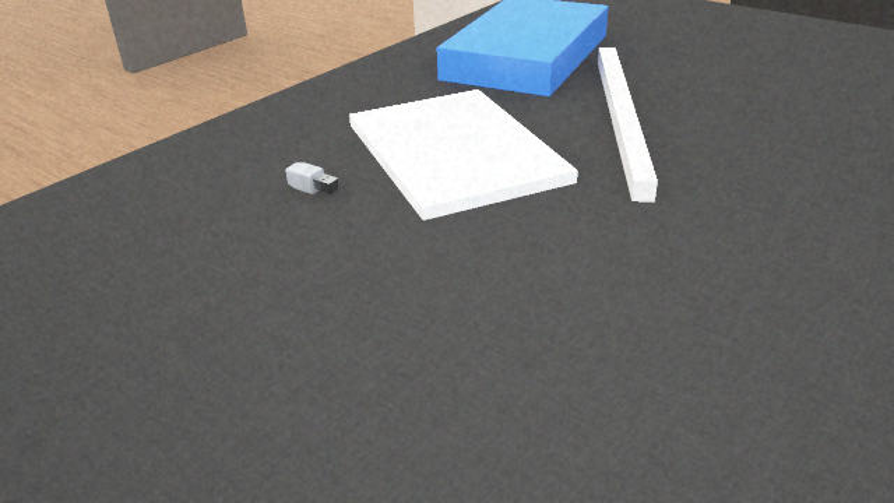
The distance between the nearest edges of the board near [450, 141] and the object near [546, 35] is 23 mm.
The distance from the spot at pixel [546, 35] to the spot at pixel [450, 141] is 160 mm.
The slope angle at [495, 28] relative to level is 0°.
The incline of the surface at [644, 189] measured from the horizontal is 90°.
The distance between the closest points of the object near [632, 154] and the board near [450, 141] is 29 mm.
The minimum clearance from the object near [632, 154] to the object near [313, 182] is 165 mm.
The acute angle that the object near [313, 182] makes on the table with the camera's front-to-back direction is 55°.
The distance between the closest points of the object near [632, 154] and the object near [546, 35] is 12 mm.
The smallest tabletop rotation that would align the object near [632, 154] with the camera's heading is 6°.
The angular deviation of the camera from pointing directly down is 56°.
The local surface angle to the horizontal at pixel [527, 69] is 90°.
